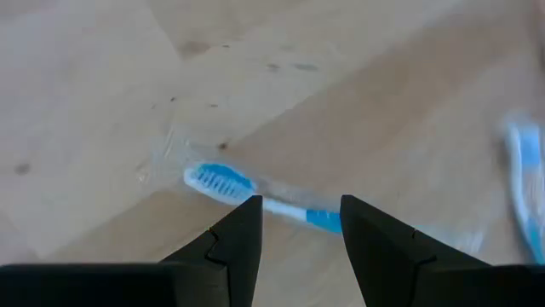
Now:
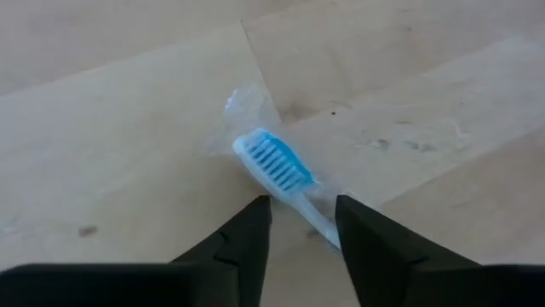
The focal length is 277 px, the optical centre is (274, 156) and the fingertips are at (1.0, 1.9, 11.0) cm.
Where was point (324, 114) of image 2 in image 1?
[218, 48]
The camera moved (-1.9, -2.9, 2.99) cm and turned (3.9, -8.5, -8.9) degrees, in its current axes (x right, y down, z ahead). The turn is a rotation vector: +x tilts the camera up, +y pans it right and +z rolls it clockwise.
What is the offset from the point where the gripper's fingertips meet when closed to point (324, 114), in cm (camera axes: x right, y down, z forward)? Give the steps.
Same point in image 1: (218, 48)
Lens distortion: small
With the camera's turn undone = (218, 48) rotated by (-3.9, 8.5, 8.9) degrees = (276, 67)
Parallax in x = 276 - 324 = -48 px
Pixels from centre = 276 - 274 = 2 px
Depth = (focal length * move right - pixels from centre * move ahead) / parallax = (277 * (-1.9) - 2 * 2.99) / (-48) = (-526.3 - 5.98) / (-48) = -532.28 / (-48) = 11.1 cm
Right of the camera = (x - centre x) * depth / focal length = (324 - 274) * 11.1 / 277 = 2.0 cm
Down from the camera = (y - centre y) * depth / focal length = (114 - 156) * 11.1 / 277 = -1.7 cm
Offset = (right, down, depth) - fingertips = (2.0, -1.7, 11.1) - (1.0, 1.9, 11.0) = (1.0, -3.6, 0.1) cm
If I closed now, would that point be between the fingertips? no
